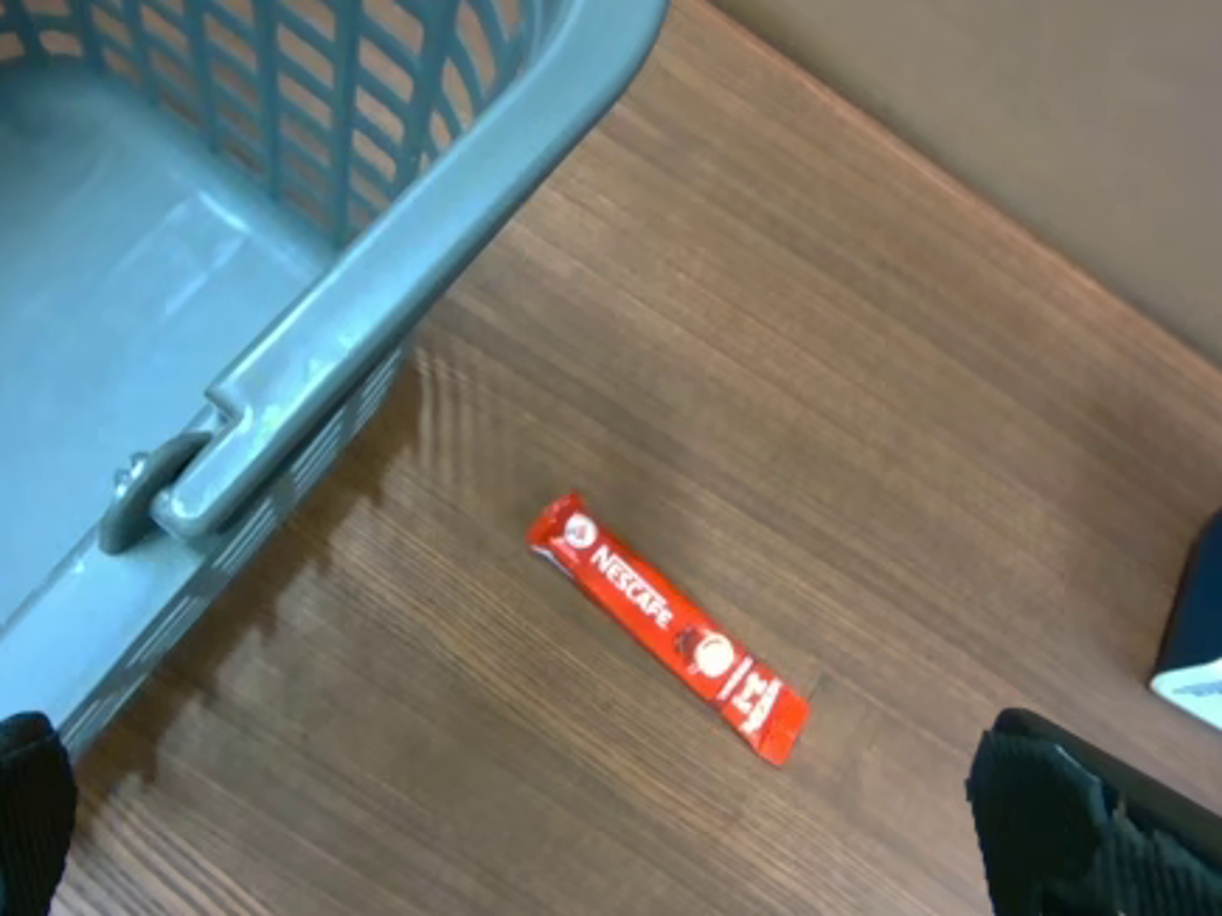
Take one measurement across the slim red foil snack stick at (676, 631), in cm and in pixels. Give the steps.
True size ~ 15.5 cm
Edges: (543, 512), (794, 737)
Size in the image = sqrt((794 - 543)**2 + (737 - 512)**2) = 337 px
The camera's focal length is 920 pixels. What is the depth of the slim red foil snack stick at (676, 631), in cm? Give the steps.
Depth = focal length * true size / size in the image = 920 * 15.5 / 337 = 42.3 cm
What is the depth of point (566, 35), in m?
0.166
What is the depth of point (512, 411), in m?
0.443
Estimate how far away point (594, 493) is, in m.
0.439
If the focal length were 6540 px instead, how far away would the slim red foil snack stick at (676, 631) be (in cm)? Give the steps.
Depth = focal length * true size / size in the image = 6540 * 15.5 / 337 = 300.8 cm
